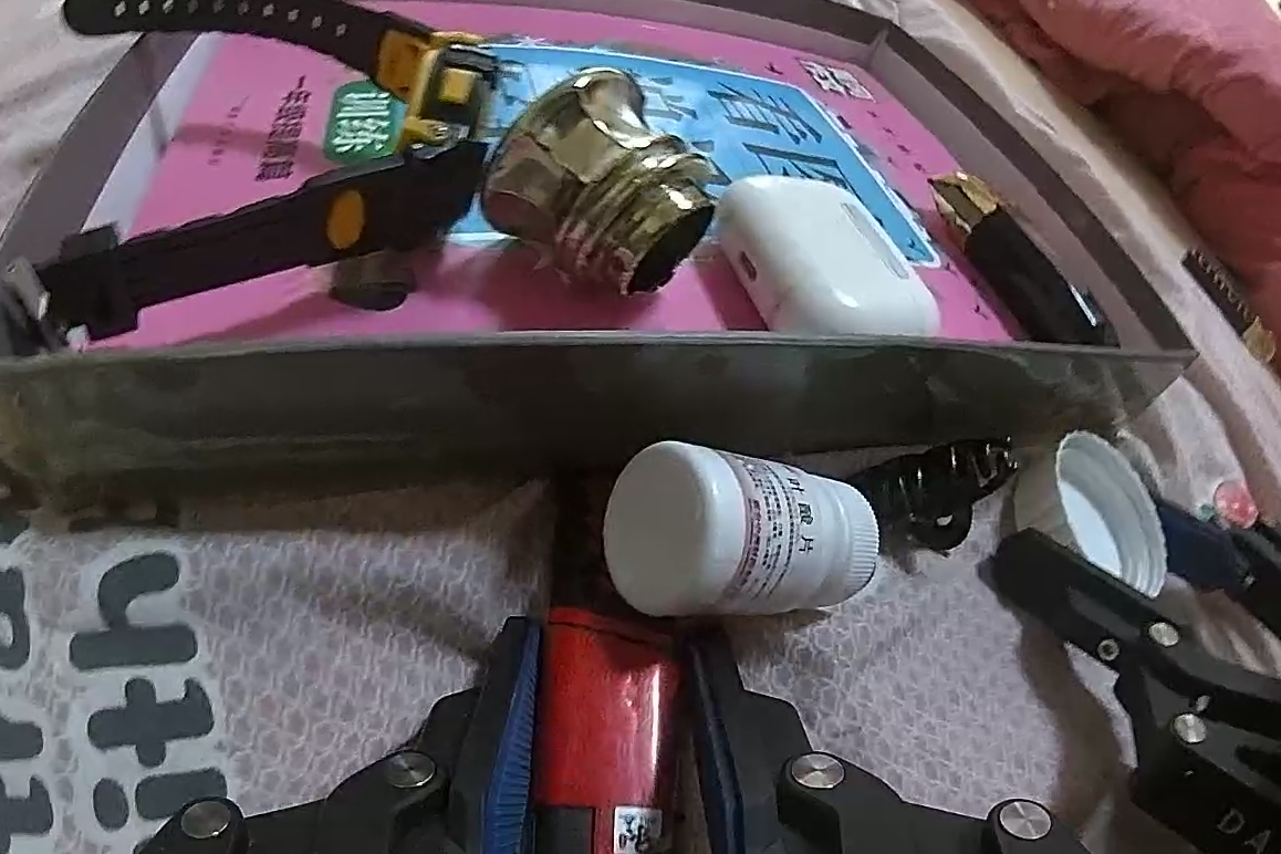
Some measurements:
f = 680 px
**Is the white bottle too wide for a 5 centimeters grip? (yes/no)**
No

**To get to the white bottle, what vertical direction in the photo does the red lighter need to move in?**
Up

